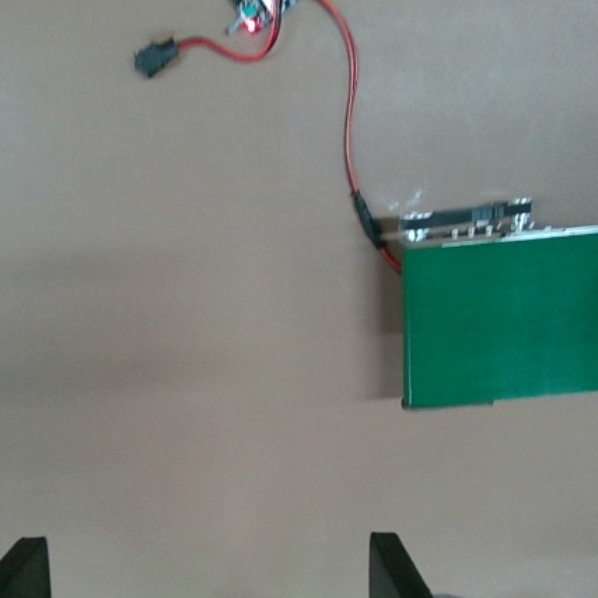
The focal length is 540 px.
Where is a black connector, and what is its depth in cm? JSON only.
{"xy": [150, 59], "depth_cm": 45.9}
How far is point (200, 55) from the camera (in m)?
0.47
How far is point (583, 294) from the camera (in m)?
0.47
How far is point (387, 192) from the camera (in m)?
0.51
